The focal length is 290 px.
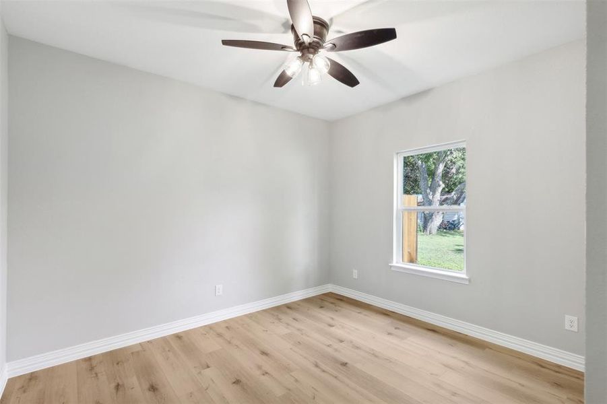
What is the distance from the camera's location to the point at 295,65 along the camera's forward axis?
85.9 inches

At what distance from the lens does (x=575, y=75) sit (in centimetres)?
235

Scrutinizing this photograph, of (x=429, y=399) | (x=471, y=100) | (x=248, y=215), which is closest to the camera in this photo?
(x=429, y=399)

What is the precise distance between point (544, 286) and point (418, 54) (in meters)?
2.27

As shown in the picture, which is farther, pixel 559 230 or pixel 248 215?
pixel 248 215

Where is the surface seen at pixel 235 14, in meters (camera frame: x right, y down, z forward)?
(-0.48, -1.32, 2.06)

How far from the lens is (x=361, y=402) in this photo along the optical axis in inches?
76.5

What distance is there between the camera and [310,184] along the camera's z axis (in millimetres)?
4312

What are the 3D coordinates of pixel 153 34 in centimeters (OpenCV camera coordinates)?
(-118, -131, 230)

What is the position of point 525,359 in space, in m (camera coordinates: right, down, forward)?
(1.88, 1.33, 2.48)

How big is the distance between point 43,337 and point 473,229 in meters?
3.95

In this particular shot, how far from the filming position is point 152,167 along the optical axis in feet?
9.64

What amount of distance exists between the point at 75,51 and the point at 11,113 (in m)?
0.72

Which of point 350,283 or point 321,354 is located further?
point 350,283

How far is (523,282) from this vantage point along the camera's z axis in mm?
2613

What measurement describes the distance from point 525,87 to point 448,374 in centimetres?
252

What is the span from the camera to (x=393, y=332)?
3010 mm

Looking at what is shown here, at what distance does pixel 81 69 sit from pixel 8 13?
1.85 feet

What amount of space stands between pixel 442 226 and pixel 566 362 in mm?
1494

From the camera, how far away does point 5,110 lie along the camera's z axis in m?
2.20

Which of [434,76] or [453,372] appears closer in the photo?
[453,372]

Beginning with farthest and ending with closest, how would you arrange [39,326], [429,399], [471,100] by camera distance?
[471,100] → [39,326] → [429,399]

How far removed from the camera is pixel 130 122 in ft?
9.22
